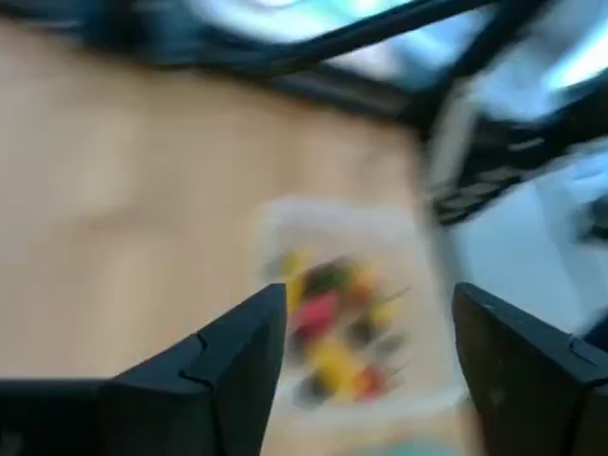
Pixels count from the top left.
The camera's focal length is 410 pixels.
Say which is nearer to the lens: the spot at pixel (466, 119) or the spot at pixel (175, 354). the spot at pixel (175, 354)
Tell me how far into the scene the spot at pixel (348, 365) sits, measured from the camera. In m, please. about 0.381 meters
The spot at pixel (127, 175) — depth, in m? about 0.387 meters
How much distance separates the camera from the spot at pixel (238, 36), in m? about 0.485 meters
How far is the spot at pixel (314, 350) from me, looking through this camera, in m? about 0.376 meters
